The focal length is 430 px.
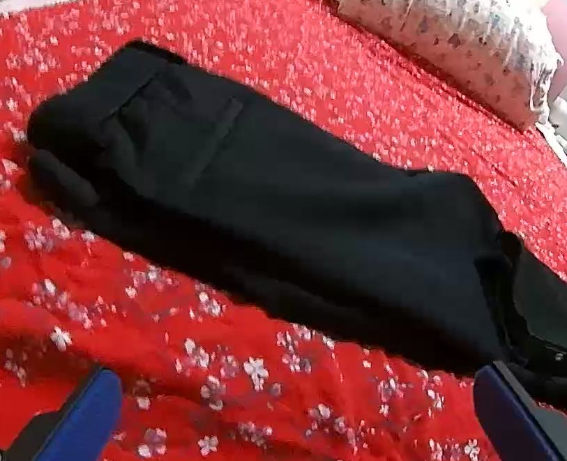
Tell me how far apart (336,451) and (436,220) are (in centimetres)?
23.5

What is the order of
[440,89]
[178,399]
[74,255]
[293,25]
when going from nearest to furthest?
[178,399] < [74,255] < [293,25] < [440,89]

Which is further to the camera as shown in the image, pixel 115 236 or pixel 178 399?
pixel 115 236

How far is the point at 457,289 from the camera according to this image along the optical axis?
303 mm

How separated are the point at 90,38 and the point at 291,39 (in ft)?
1.365

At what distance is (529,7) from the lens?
1080mm

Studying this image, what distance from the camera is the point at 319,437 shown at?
17.5 cm

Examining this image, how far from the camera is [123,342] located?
160mm

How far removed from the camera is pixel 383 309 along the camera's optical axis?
0.224m

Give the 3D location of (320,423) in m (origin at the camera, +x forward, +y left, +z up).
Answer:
(0.178, -0.016, -0.086)

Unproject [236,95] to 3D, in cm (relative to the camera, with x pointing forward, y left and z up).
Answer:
(33.1, 3.8, 10.8)

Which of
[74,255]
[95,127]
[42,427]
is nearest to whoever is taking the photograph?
[42,427]

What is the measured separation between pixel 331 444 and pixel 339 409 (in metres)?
0.017

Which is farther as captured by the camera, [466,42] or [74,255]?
[466,42]

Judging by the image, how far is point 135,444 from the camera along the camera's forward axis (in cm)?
14.5

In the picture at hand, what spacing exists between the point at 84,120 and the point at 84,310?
4.61 inches

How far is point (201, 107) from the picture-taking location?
11.54 inches

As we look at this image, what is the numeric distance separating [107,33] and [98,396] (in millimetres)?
420

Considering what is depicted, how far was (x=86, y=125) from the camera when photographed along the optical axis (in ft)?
0.720

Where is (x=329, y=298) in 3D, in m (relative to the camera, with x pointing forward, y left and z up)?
(0.218, -0.024, -0.035)

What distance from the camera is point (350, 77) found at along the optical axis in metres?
0.700

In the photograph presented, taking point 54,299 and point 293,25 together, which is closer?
point 54,299

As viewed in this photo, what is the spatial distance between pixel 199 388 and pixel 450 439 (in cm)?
13.5
